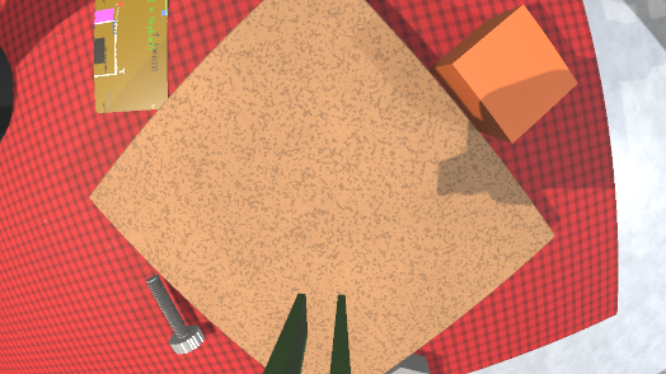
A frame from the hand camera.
nearest to cam (the box at column 320, row 187|the bolt at column 182, row 332):
The box.
nearest to cam (the cube at column 505, row 74|pixel column 595, row 68):
The cube at column 505, row 74.
nearest to cam (pixel column 385, row 60|pixel column 327, row 354):
Pixel column 385, row 60.
